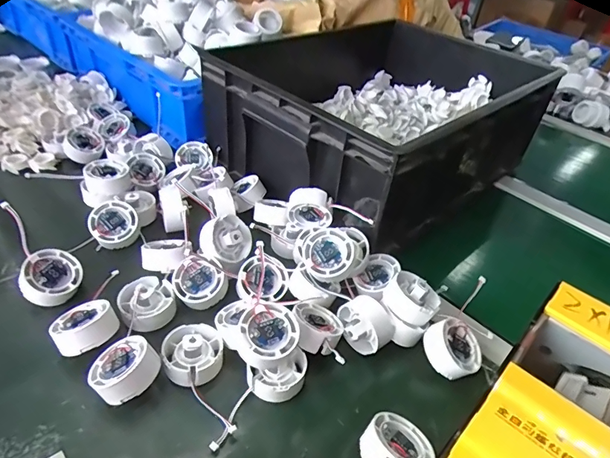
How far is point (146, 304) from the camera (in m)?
0.433
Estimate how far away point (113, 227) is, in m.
0.513
